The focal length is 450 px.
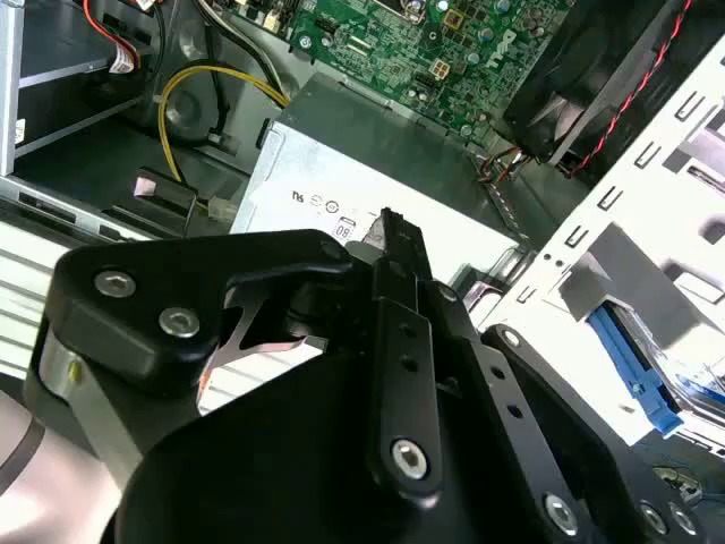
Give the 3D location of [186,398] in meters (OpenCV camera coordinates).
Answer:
(-0.029, 0.021, 0.073)

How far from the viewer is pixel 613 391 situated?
0.495 m

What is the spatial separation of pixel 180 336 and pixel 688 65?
20.4 centimetres

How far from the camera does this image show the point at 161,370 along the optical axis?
0.069 m

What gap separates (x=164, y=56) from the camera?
320 mm

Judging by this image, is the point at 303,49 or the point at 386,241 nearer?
the point at 386,241

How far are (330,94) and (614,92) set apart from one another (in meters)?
0.169

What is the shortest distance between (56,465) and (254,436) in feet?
1.435

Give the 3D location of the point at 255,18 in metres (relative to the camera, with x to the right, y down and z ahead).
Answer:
(-0.069, -0.164, 0.292)

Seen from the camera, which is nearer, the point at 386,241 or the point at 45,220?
the point at 386,241

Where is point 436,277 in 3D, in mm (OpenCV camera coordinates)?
(40, 4, 237)

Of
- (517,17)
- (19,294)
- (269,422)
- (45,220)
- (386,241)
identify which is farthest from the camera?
(517,17)

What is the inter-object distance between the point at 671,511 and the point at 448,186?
0.624 feet

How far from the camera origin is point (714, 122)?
0.316 m

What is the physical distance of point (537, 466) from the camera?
0.070 m

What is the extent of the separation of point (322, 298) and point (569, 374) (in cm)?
45.4

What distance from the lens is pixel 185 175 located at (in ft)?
1.060

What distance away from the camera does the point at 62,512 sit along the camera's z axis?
0.380 m

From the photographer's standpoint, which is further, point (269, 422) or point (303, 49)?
point (303, 49)

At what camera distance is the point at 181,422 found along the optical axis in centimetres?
6.9

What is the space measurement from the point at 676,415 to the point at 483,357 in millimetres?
273

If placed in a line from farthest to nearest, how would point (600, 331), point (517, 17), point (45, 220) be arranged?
point (600, 331) → point (517, 17) → point (45, 220)

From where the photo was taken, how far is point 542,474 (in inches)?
2.70
